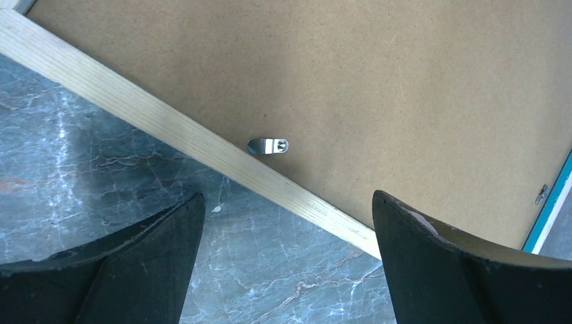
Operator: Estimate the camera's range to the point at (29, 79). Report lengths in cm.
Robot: ~11.4 cm
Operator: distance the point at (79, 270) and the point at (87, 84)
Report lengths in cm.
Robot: ~8.8 cm
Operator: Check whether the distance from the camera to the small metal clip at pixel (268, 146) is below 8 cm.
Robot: nope
